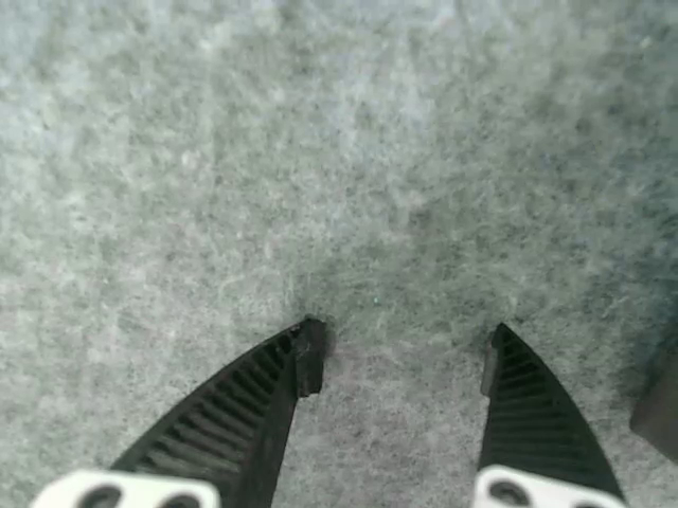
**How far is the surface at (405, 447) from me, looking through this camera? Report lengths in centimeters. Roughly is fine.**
around 14cm

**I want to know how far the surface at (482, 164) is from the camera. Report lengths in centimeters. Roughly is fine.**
around 11cm

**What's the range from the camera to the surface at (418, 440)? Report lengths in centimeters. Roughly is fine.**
around 14cm

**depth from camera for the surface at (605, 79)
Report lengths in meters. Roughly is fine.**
around 0.11m

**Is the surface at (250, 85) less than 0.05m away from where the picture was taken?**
no

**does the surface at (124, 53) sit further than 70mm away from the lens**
yes

